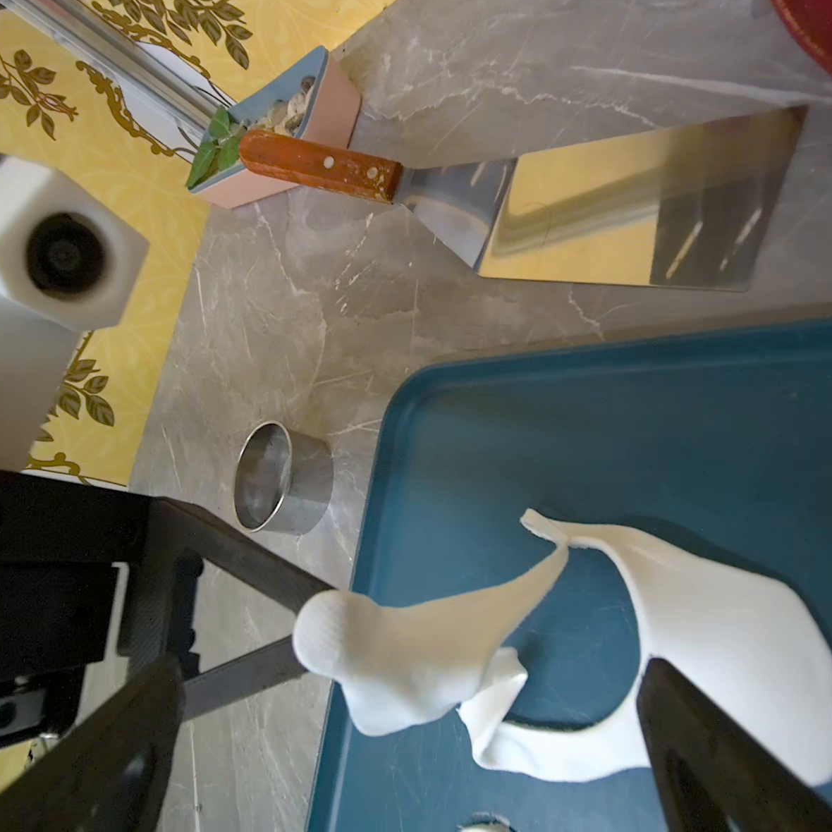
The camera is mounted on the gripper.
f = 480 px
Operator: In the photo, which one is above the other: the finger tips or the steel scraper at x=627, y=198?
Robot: the steel scraper at x=627, y=198
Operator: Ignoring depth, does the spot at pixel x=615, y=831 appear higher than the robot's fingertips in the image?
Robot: no
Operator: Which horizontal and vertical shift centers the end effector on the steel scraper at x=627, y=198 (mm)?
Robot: right by 104mm; up by 71mm
